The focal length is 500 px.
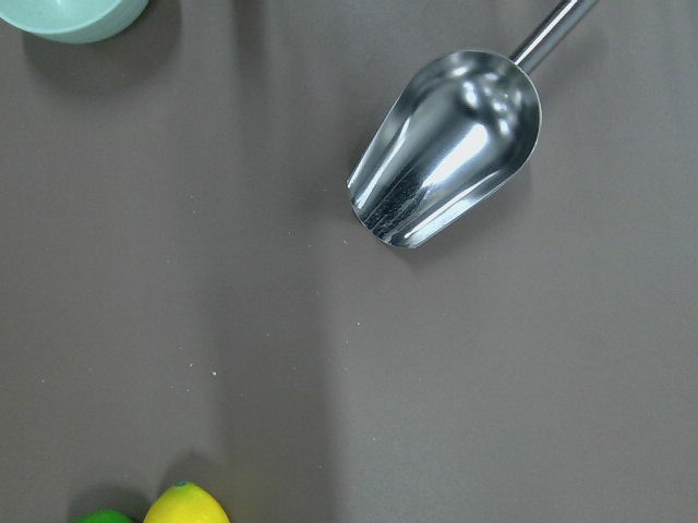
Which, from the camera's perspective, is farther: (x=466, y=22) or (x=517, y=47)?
(x=466, y=22)

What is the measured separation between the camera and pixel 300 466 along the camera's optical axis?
380 millimetres

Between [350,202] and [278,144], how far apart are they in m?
0.072

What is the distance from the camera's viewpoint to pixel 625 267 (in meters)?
0.363

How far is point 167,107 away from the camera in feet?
1.307

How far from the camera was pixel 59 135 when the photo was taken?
406 millimetres

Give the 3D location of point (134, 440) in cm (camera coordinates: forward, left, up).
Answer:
(39.2, 16.8, -14.1)

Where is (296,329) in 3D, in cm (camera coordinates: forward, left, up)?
(38.3, 4.1, -5.3)

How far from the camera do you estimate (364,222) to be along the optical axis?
0.372 m

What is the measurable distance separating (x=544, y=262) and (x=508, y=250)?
2.7cm

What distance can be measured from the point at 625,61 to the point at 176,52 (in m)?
0.341

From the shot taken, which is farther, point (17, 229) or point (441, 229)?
point (17, 229)

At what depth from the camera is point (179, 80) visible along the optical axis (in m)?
0.398

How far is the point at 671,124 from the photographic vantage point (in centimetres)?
36.3

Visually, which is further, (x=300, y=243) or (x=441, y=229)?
(x=300, y=243)

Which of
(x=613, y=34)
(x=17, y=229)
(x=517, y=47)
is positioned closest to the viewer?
(x=517, y=47)

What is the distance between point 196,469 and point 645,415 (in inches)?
13.10

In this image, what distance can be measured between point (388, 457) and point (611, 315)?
19.2cm

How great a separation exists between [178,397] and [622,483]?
33.3 cm

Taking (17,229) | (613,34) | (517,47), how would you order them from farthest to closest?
(17,229), (613,34), (517,47)

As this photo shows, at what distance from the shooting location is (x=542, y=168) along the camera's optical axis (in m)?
0.370

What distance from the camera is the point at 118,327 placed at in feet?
1.298

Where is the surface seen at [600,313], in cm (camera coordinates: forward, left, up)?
(36.3, -18.0, -3.9)
